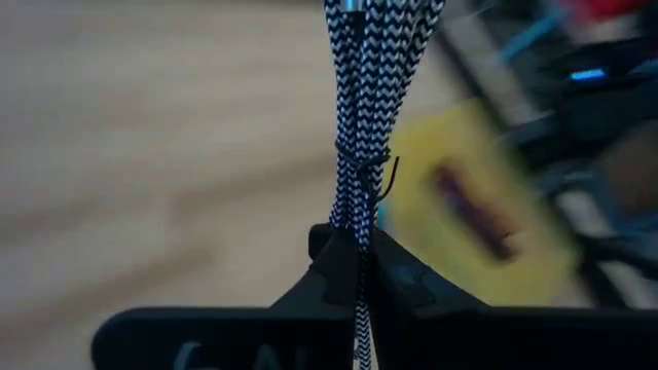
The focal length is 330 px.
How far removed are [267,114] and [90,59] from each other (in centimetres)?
17.6

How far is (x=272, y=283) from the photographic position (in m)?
0.314

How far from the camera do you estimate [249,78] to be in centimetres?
39.6

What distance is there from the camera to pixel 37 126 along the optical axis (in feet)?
0.888

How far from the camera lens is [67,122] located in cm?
28.2

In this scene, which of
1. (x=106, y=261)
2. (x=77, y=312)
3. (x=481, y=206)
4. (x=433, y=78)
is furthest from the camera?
(x=433, y=78)

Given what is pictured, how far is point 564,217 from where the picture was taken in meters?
0.621

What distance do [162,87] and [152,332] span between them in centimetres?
36.0

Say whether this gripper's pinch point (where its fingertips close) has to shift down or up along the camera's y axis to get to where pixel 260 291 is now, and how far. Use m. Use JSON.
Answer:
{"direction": "down", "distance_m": 0.076}

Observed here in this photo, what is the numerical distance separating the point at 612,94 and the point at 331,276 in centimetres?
58.8

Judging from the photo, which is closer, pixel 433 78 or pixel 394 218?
pixel 394 218

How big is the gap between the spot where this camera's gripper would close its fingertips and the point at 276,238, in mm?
234

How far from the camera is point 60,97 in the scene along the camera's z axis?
28.8cm

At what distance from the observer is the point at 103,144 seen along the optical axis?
29.0cm

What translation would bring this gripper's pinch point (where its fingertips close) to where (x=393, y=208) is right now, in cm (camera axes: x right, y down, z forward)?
(6.8, 0.6, 31.3)

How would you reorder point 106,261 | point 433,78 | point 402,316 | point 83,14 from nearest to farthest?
1. point 402,316
2. point 106,261
3. point 83,14
4. point 433,78

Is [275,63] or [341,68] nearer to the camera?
[341,68]

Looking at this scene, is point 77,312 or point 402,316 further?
point 77,312

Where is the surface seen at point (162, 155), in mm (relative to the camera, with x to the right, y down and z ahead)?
(-158, -31, 311)

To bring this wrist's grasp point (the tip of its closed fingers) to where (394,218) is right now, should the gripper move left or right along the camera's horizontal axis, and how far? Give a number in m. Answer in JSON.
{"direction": "right", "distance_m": 0.068}

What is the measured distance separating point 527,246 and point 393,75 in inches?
21.91

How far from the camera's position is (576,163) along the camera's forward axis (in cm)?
51.3

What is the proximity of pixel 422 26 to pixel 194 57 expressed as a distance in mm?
359

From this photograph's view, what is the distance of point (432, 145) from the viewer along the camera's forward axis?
1.688 ft

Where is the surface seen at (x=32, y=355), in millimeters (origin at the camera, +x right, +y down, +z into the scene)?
(-198, 110, 219)

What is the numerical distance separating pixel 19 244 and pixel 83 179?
0.205ft

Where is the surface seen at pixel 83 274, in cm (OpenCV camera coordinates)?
(-18.6, 6.5, 24.8)
